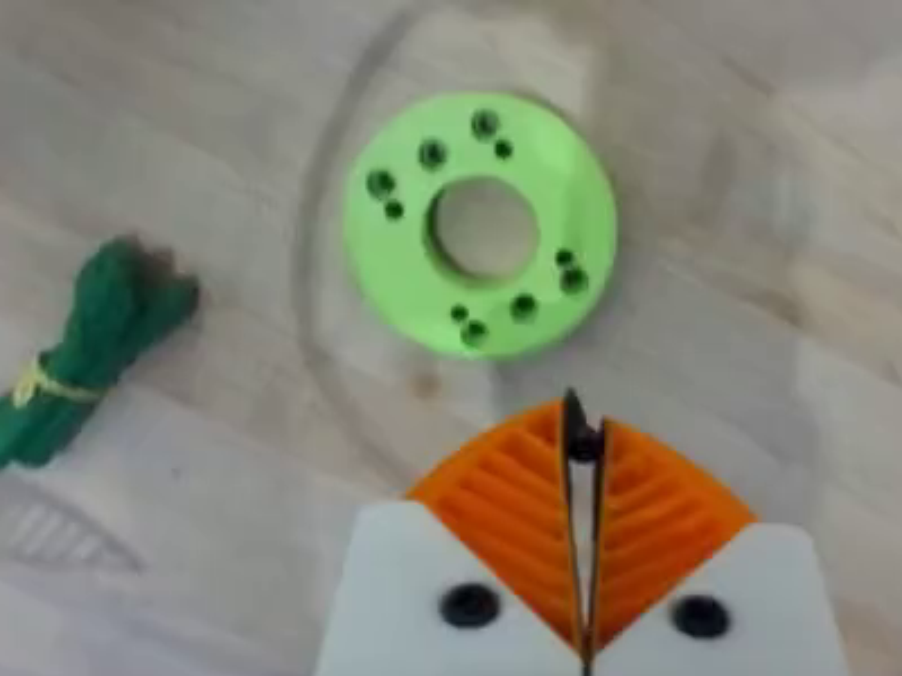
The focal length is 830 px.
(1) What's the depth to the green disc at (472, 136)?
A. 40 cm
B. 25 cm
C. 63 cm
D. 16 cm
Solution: B.
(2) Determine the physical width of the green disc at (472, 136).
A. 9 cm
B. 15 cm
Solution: A.
